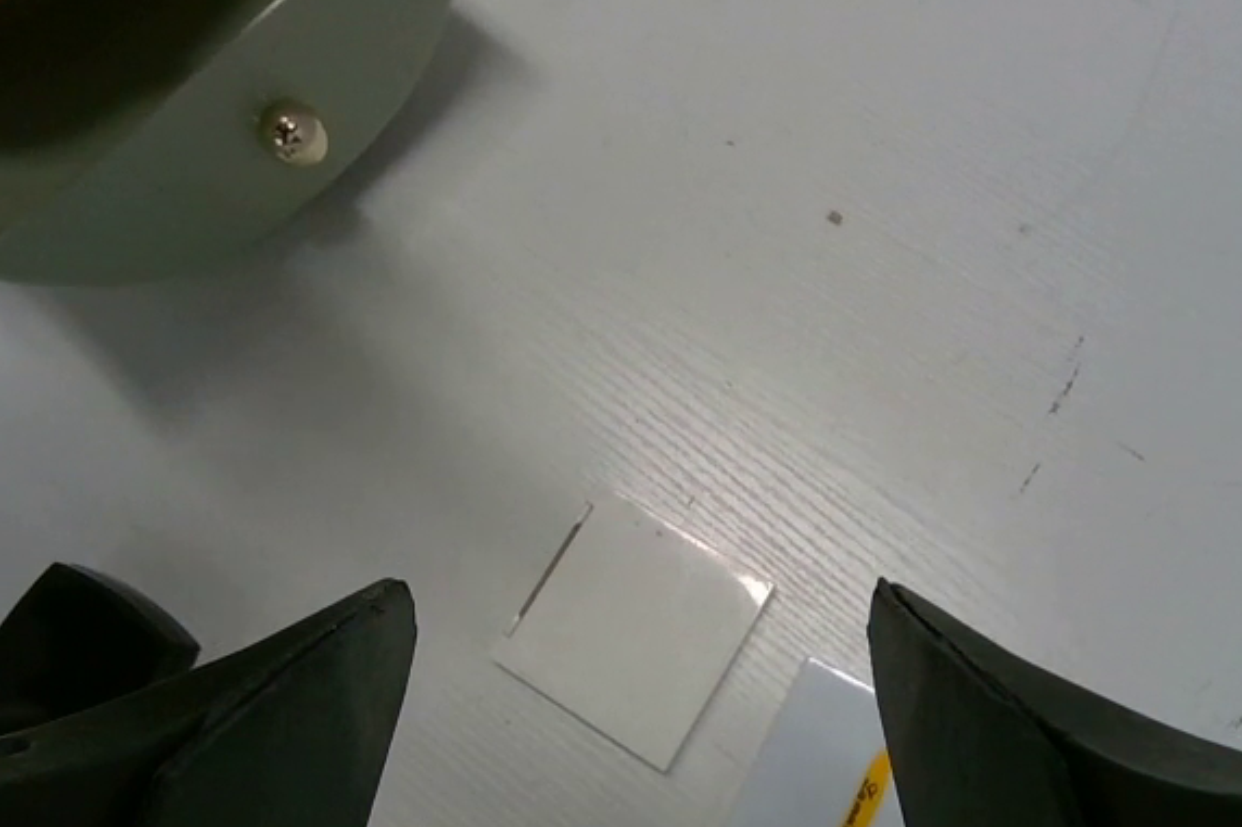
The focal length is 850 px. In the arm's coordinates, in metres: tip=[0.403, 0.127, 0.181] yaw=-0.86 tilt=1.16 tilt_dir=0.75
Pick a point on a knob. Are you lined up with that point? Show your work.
Knob: pixel (289, 131)
Going straight down, the gripper lands at: (699, 674)
Error right in the image ≈ -0.144 m
Error up in the image ≈ 0.186 m
Image right, in the arm's axes = (cos(yaw), sin(yaw)) = (cos(-0.86), sin(-0.86)) = (0.652, -0.758)
Image up, in the arm's axes = (-sin(yaw), cos(yaw)) = (0.758, 0.652)
Move = error right · image right + error up · image up = -0.144 · (0.652, -0.758) + 0.186 · (0.758, 0.652) = (0.047, 0.230) m
Goal = tip + move = (0.403, 0.127) + (0.047, 0.230) = (0.450, 0.357) m
Distance to move = √(0.047² + 0.230²) = 0.235 m
Lined up (within 0.02 m)? 0.235 ≥ 0.02, so no
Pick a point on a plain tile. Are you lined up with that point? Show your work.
Plain tile: pixel (635, 630)
Going straight down, the gripper lands at: (699, 674)
Error right in the image ≈ -0.023 m
Error up in the image ≈ 0.015 m
Image right, in the arm's axes = (cos(yaw), sin(yaw)) = (cos(-0.86), sin(-0.86)) = (0.652, -0.758)
Image up, in the arm's axes = (-sin(yaw), cos(yaw)) = (0.758, 0.652)
Move = error right · image right + error up · image up = -0.023 · (0.652, -0.758) + 0.015 · (0.758, 0.652) = (-0.004, 0.027) m
Goal = tip + move = (0.403, 0.127) + (-0.004, 0.027) = (0.399, 0.154) m
Distance to move = √((-0.004)² + 0.027²) = 0.027 m
Lined up (within 0.02 m)? 0.027 ≥ 0.02, so no
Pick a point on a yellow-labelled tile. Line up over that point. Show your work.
Yellow-labelled tile: pixel (815, 810)
Going straight down, the gripper lands at: (699, 674)
Error right in the image ≈ 0.040 m
Error up in the image ≈ -0.046 m
Image right, in the arm's axes = (cos(yaw), sin(yaw)) = (cos(-0.86), sin(-0.86)) = (0.652, -0.758)
Image up, in the arm's axes = (-sin(yaw), cos(yaw)) = (0.758, 0.652)
Move = error right · image right + error up · image up = 0.040 · (0.652, -0.758) + (-0.046) · (0.758, 0.652) = (-0.009, -0.060) m
Goal = tip + move = (0.403, 0.127) + (-0.009, -0.060) = (0.394, 0.067) m
Distance to move = √((-0.009)² + (-0.060)²) = 0.061 m
Lined up before moving (within 0.02 m)? 0.061 ≥ 0.02, so no
